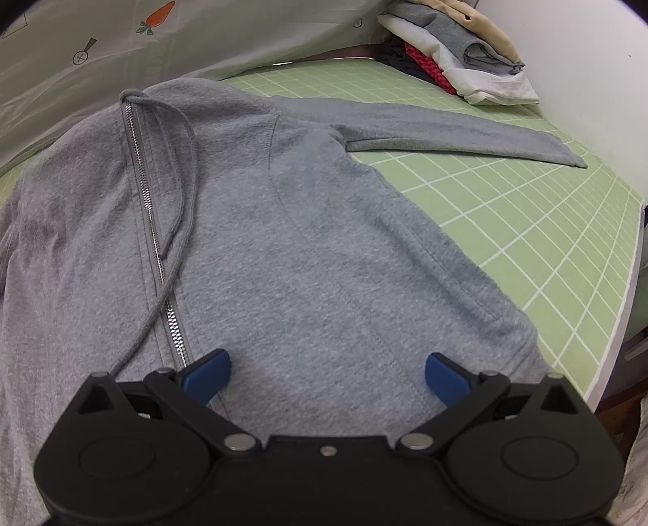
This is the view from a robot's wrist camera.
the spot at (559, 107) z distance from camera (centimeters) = 47.4
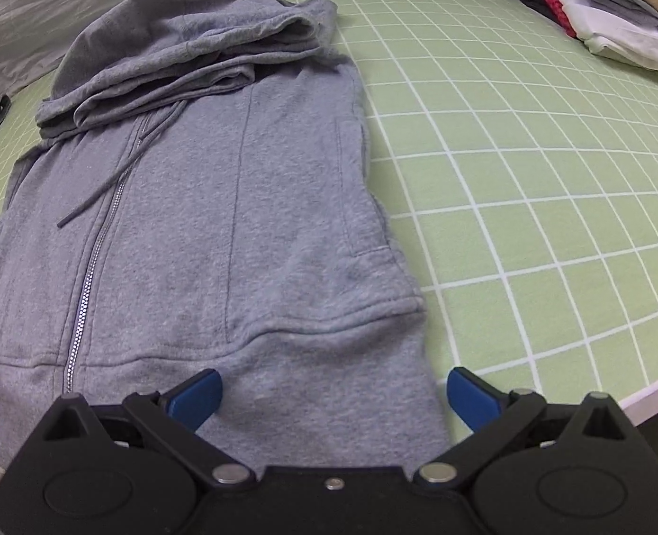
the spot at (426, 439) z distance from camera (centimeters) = 12.0
